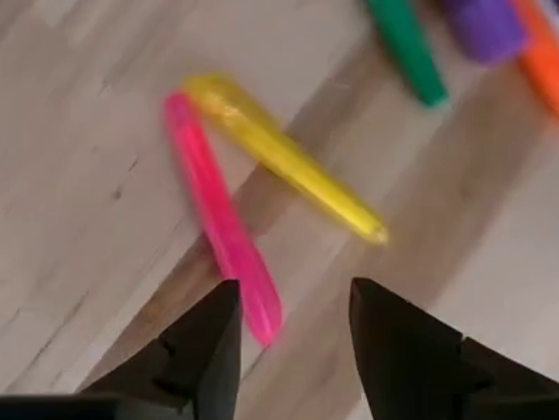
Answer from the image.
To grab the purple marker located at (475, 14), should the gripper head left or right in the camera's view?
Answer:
right
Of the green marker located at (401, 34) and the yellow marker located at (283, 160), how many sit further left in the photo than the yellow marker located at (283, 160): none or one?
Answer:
none
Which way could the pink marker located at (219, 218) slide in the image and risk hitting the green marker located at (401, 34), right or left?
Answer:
right
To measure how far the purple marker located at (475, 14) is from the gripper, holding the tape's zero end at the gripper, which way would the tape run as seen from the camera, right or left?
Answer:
right
